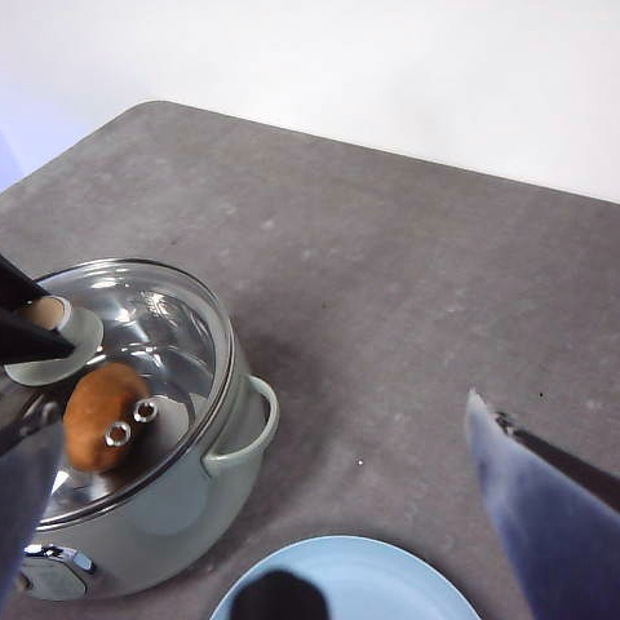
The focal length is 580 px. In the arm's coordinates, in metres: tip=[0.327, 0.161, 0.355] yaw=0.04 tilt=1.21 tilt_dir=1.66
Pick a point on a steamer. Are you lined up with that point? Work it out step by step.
Steamer: at (171, 491)
Where the gripper would land, going straight down: below the image
Offset right in the image: about -0.085 m
Offset up in the image: about 0.115 m
Image right, in the arm's axes = (cos(yaw), sin(yaw)) = (cos(0.04), sin(0.04)) = (0.999, 0.040)
Image up, in the arm's axes = (-sin(yaw), cos(yaw)) = (-0.040, 0.999)
Move = offset right * image right + offset up * image up = -0.085 * (0.999, 0.040) + 0.115 * (-0.040, 0.999) = (-0.090, 0.111) m
Target = tip + move = (0.327, 0.161) + (-0.090, 0.111) = (0.237, 0.272) m
Distance to move = sqrt((-0.090)^2 + 0.111^2) = 0.143 m
Lined up (within 0.02 m)? 0.143 >= 0.02, so no
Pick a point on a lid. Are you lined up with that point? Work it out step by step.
Lid: at (158, 350)
Where the gripper would land, going straight down: below the image
Offset right in the image: about -0.128 m
Offset up in the image: about 0.279 m
Image right, in the arm's axes = (cos(yaw), sin(yaw)) = (cos(0.04), sin(0.04)) = (0.999, 0.040)
Image up, in the arm's axes = (-sin(yaw), cos(yaw)) = (-0.040, 0.999)
Move = offset right * image right + offset up * image up = -0.128 * (0.999, 0.040) + 0.279 * (-0.040, 0.999) = (-0.139, 0.274) m
Target = tip + move = (0.327, 0.161) + (-0.139, 0.274) = (0.188, 0.435) m
Distance to move = sqrt((-0.139)^2 + 0.274^2) = 0.307 m
Lined up (within 0.02 m)? 0.307 >= 0.02, so no
